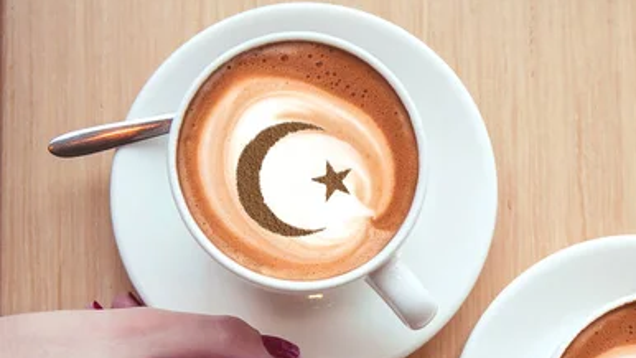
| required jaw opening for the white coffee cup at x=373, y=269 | 3.4 in |
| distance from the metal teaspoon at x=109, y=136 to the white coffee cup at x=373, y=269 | 4.8 in |
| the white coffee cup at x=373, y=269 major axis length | 4.8 in |
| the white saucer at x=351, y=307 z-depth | 24.3 in |
